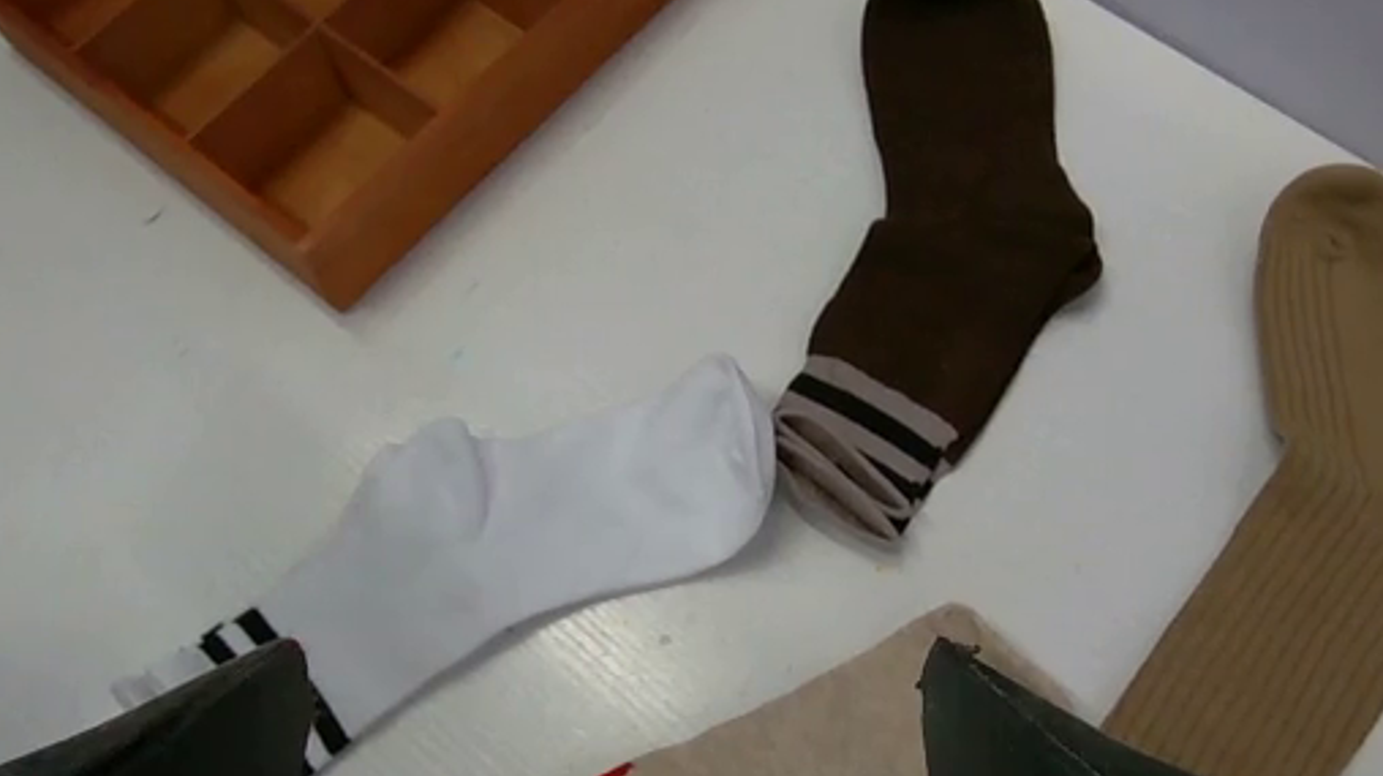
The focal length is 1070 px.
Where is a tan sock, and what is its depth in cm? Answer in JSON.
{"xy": [1348, 494], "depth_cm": 42.0}
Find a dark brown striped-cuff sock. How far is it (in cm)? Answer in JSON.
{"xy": [954, 219], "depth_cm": 47.0}
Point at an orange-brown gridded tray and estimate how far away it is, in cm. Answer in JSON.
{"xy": [358, 31], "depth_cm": 50.8}
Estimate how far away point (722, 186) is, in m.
0.499
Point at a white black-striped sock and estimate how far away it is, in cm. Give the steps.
Location: (521, 532)
Edges: (387, 447), (489, 646)
Apparent size = √((489 - 387)² + (646 - 447)²) = 224 px
Actual size ≈ 9.7 cm
Depth = focal length × actual size / apparent size = 1070 × 9.7 / 224 = 46.3 cm
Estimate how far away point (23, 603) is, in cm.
45.5
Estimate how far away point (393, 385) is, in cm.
47.7
